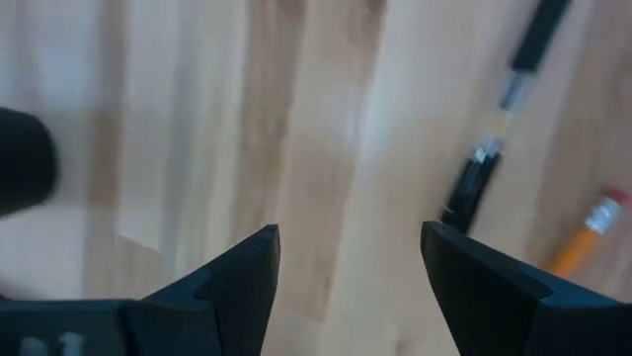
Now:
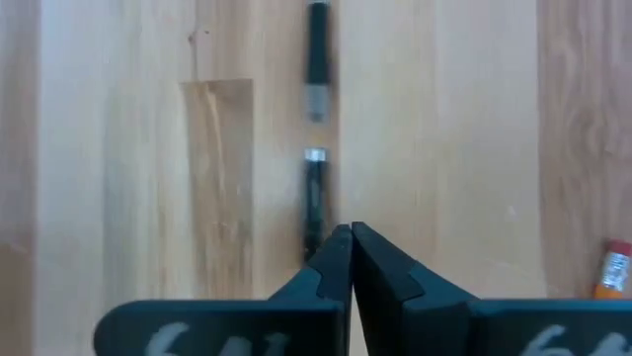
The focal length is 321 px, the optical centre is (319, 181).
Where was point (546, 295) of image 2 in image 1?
[530, 225]
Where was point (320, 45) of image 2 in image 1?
out of view
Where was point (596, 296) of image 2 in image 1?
[576, 234]
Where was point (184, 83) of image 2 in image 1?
out of view
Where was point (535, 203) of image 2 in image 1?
[544, 141]
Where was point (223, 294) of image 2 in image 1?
[257, 175]
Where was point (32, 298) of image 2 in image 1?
[119, 153]
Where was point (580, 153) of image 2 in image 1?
[606, 99]
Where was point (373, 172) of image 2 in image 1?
[399, 90]
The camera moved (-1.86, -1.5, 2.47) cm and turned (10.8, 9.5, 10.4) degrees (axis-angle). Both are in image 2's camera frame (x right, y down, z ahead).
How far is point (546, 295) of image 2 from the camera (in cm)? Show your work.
Match in image 1: (530, 225)
Lens distortion: small
Corrected for the turn = (530, 225) rotated by (-10.8, -9.5, -10.4) degrees = (475, 249)
Parallax in x = 475 - 546 = -71 px
Pixels from centre = 475 - 319 = 156 px
Depth = (focal length · move right - pixels from centre · move ahead) / parallax = (321 · (-1.86) - 156 · 2.47) / (-71) = (-597.06 - 385.32) / (-71) = -982.38 / (-71) = 13.8 cm
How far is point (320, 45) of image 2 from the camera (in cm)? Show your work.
Match in image 1: out of view, so can't triangulate
Depth ≈ 15.7 cm
